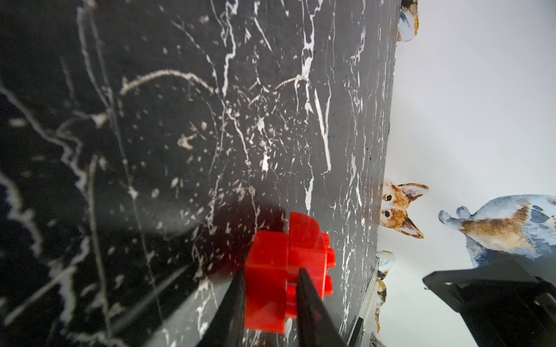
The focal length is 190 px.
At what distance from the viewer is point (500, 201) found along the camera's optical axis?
414 mm

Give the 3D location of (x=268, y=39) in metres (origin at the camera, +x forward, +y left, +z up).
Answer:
(0.102, 0.002, 0.064)

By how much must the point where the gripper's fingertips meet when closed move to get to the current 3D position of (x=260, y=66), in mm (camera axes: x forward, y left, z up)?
(5, 6, 100)

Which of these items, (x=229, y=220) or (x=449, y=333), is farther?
(x=449, y=333)

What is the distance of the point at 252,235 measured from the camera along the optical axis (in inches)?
4.45

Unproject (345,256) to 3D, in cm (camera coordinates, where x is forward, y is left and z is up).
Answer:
(28.6, -10.9, -12.0)

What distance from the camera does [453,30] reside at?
38.7cm

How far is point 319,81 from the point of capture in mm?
153

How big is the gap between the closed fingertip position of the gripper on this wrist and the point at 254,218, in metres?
0.031

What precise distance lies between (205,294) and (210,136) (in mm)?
69

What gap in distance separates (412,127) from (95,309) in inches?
23.03

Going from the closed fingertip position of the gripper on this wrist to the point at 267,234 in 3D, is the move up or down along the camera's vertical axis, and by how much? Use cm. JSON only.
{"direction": "up", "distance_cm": 1.9}

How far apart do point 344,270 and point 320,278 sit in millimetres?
238

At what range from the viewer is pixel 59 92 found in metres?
0.048

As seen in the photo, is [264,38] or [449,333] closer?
[264,38]

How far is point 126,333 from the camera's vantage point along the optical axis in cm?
6.7

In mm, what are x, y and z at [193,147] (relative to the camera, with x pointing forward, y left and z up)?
(78, 31, 8)

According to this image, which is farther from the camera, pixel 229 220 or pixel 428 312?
pixel 428 312

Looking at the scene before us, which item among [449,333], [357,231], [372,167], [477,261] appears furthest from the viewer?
[449,333]

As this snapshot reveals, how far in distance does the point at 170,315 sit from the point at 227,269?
1.16 inches

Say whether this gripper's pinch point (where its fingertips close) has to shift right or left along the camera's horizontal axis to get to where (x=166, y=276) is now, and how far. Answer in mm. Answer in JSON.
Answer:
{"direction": "left", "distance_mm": 41}

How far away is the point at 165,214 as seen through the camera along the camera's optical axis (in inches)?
2.85

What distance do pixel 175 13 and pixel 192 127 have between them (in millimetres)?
36

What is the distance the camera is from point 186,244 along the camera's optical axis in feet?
0.265

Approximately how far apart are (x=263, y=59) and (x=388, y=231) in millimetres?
623

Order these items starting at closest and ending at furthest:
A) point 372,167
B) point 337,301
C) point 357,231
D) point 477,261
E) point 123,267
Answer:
1. point 123,267
2. point 337,301
3. point 357,231
4. point 372,167
5. point 477,261

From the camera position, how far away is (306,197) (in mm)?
161
